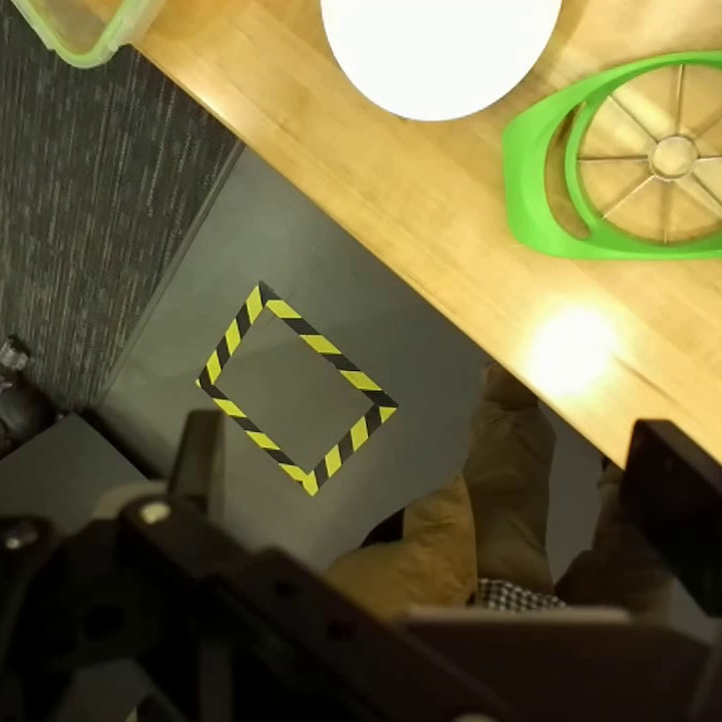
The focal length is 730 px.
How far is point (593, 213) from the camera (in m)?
0.481
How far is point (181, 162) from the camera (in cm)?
193.3
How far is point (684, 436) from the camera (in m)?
0.145
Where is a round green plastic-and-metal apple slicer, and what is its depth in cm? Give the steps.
Location: (674, 161)
Endpoints: (680, 53), (687, 258)
Span in the image = sqrt((687 - 680)^2 + (258 - 53)^2) = 205 px
Actual span ≈ 11.9 cm
Distance = focal length * actual span / span in the image = 730 * 11.9 / 205 = 42.4 cm
